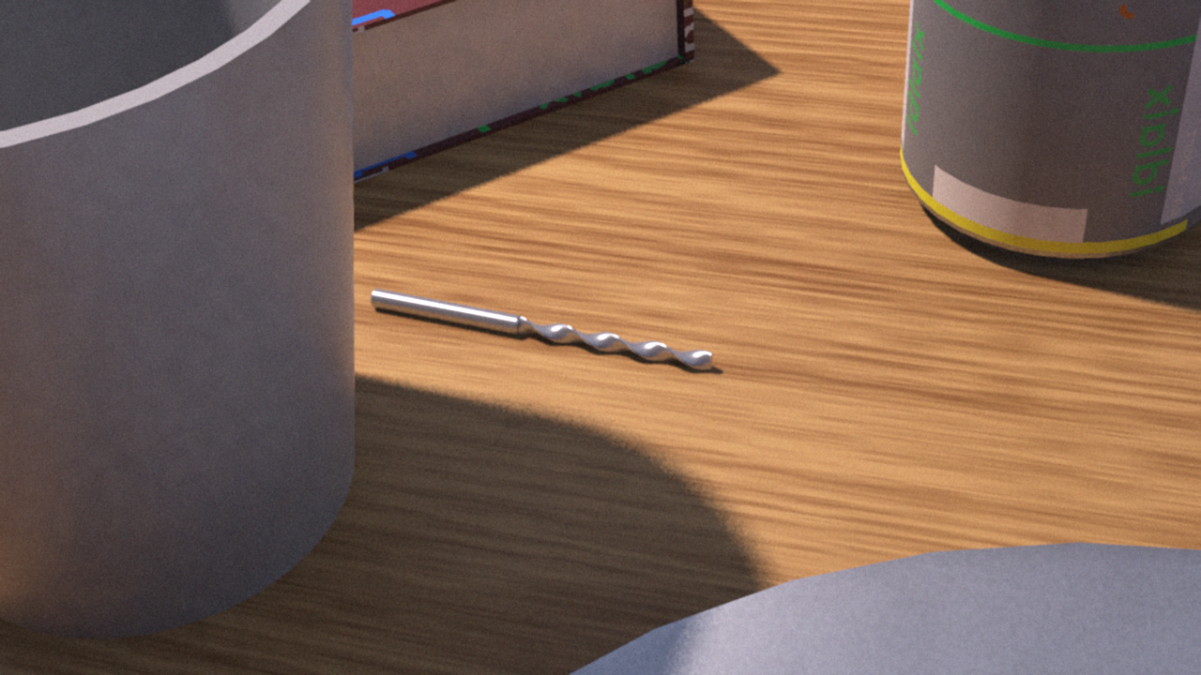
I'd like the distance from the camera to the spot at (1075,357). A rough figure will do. About 252 mm.
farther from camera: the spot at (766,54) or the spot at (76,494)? The spot at (766,54).
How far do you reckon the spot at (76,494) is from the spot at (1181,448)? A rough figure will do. About 149 mm.
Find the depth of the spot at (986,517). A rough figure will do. About 228 mm.
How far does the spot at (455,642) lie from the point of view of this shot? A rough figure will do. About 217 mm.
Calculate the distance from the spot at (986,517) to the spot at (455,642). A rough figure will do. About 74 mm.
